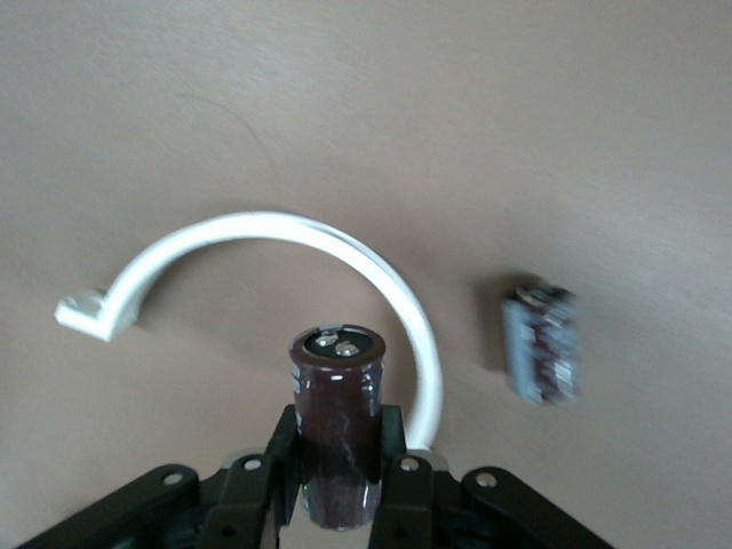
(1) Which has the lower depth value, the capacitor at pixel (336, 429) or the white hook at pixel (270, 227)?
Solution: capacitor
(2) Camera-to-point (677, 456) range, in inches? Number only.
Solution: 9.1
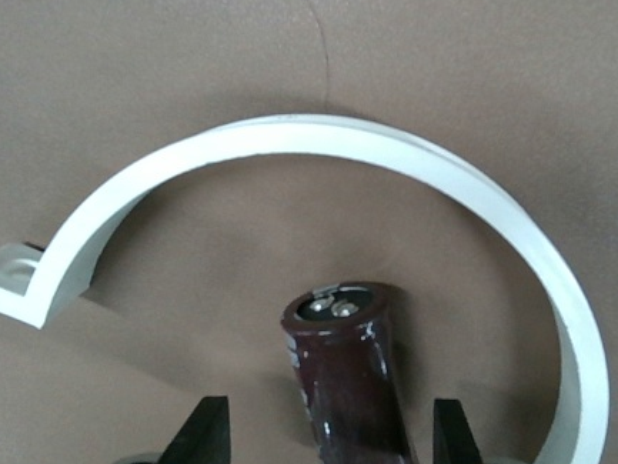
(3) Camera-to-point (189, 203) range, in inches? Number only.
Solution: 6.5
